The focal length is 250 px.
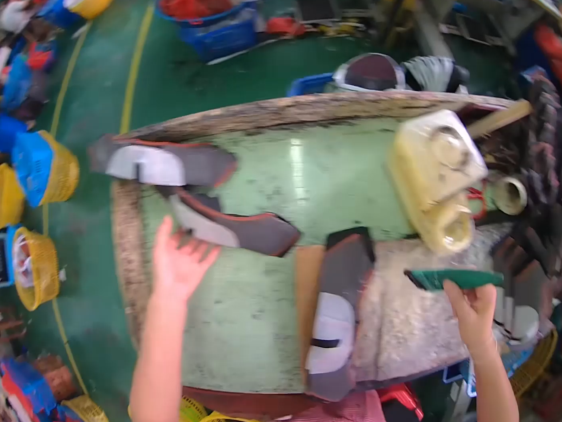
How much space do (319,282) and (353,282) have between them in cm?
5.3

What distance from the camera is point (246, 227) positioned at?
15.09 inches

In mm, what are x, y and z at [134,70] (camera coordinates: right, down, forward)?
(-974, -913, 1231)

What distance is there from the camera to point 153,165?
36.6 cm

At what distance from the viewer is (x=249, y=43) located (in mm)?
1152

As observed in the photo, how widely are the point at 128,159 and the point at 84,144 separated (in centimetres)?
133.2

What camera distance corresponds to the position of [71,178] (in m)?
1.186

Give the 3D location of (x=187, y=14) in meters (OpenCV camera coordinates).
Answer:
(-0.465, -0.957, 0.874)

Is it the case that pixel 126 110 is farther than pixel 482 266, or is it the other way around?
pixel 126 110

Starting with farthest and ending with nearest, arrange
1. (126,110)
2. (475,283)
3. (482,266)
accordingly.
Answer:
(126,110) → (482,266) → (475,283)

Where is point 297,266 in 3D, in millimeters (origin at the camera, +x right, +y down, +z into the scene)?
(26, 89, 391)

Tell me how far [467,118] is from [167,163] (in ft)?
1.737

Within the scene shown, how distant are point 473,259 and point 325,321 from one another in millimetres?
300

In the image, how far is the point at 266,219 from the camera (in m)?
0.381

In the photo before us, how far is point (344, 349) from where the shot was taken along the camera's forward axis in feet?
1.086

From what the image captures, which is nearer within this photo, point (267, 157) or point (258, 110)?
point (258, 110)

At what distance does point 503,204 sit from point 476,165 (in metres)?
0.211

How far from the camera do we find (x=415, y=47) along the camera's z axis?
40.32 inches

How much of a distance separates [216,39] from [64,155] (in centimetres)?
123.6

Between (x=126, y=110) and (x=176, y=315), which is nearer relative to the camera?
(x=176, y=315)

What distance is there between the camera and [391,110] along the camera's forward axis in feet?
1.264

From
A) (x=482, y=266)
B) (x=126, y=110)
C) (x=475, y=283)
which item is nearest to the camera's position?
(x=475, y=283)

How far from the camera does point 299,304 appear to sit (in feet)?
1.289
